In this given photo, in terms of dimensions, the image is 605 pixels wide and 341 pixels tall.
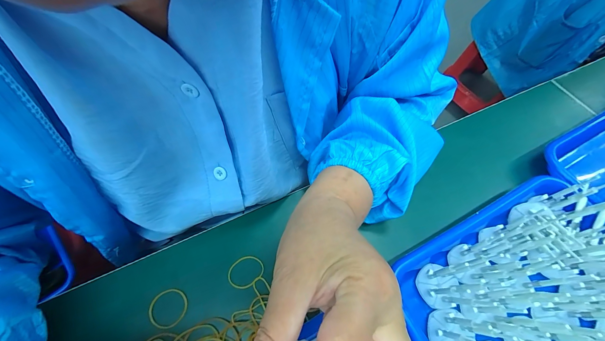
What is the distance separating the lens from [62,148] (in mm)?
180

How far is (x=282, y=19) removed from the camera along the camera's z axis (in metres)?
0.16

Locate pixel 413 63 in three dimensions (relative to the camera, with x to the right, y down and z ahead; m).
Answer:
(0.104, -0.099, 0.237)

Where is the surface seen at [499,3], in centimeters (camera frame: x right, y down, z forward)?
(79.6, -67.5, 102.8)

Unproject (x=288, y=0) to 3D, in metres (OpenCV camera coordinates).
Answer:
(-0.009, -0.106, 0.159)

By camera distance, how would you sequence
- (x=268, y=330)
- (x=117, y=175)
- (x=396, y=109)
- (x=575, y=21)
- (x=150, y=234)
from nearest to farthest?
(x=268, y=330), (x=117, y=175), (x=396, y=109), (x=150, y=234), (x=575, y=21)

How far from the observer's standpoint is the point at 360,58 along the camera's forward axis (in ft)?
0.73

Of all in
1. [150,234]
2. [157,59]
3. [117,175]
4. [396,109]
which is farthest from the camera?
[150,234]

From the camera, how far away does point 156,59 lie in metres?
0.17

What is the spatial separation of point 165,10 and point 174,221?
0.18 metres

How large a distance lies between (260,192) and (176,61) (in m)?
0.12

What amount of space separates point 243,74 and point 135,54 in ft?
0.23

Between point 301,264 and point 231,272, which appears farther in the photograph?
point 231,272

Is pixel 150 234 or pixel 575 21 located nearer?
pixel 150 234

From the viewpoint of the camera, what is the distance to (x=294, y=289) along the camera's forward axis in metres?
0.14

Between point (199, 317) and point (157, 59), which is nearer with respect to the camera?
point (157, 59)

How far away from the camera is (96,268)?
1.664 ft

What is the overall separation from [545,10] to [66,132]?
1.29 m

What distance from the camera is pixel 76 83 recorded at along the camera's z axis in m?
0.16

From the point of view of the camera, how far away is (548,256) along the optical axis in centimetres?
25.0

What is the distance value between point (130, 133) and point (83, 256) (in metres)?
0.47

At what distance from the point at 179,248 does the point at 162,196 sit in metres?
0.06

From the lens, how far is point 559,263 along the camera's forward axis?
0.25 meters
